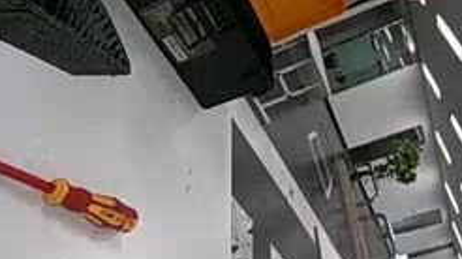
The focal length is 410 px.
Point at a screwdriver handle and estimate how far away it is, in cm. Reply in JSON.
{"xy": [106, 213], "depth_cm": 40.5}
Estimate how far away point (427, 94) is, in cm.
919.7
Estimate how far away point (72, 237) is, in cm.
39.1
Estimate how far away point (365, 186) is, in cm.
970.2
